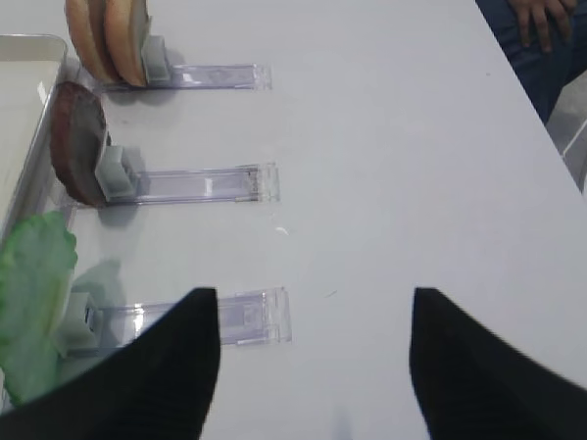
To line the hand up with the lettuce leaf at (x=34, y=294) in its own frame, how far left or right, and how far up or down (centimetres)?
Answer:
15.3 left and 6.7 down
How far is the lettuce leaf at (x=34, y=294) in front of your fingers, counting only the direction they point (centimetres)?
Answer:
12.7
